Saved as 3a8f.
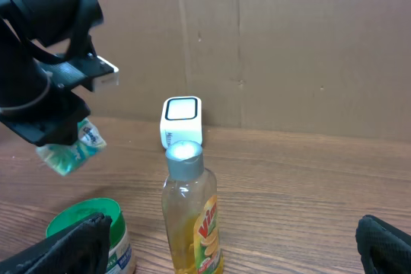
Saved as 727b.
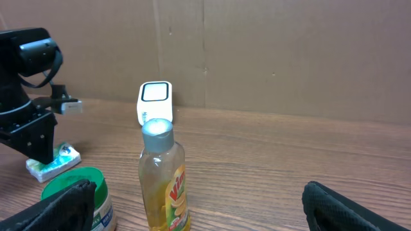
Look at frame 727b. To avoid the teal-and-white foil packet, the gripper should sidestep right.
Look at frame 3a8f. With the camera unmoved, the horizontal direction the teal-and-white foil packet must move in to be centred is right.
